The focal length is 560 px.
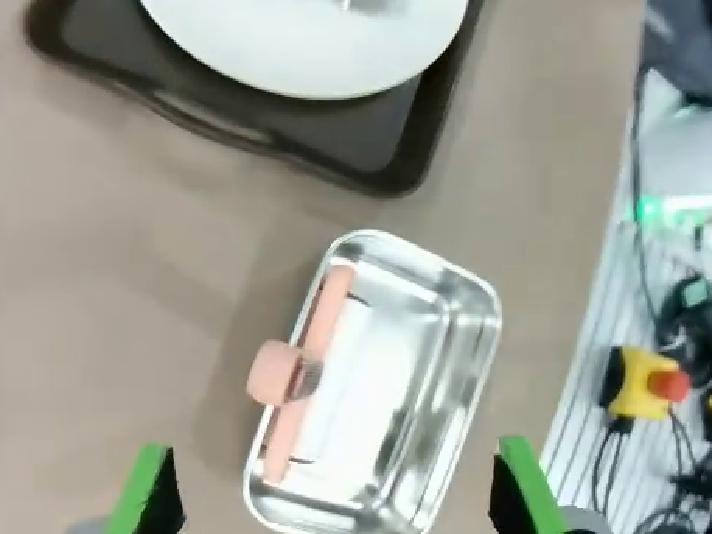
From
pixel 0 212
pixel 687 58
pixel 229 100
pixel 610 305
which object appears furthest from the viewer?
pixel 687 58

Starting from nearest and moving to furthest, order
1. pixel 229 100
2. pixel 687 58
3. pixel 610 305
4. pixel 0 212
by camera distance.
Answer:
1. pixel 0 212
2. pixel 229 100
3. pixel 610 305
4. pixel 687 58

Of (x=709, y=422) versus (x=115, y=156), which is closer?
(x=115, y=156)

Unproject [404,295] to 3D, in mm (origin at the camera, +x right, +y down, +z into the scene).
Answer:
(34, 19, 390)

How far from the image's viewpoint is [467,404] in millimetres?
347

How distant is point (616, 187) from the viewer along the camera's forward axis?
0.470 m

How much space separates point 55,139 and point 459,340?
0.301 metres

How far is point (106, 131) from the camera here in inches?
12.99

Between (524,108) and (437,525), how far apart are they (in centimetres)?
33.7

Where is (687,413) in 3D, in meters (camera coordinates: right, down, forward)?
(0.477, 0.201, 0.692)

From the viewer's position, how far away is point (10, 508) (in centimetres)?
29.4

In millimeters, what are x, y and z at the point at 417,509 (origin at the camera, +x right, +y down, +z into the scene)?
(41, 157, 342)

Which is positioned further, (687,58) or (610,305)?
(687,58)

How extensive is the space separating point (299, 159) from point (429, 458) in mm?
211

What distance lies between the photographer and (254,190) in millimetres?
361

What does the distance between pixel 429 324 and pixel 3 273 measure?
288 millimetres

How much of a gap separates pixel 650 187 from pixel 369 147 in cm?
46.9

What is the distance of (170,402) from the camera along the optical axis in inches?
13.20

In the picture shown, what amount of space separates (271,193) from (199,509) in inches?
8.43

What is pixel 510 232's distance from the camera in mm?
426

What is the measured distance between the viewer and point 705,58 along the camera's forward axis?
1.760 m

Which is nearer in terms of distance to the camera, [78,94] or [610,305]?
[78,94]

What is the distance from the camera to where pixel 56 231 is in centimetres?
31.7
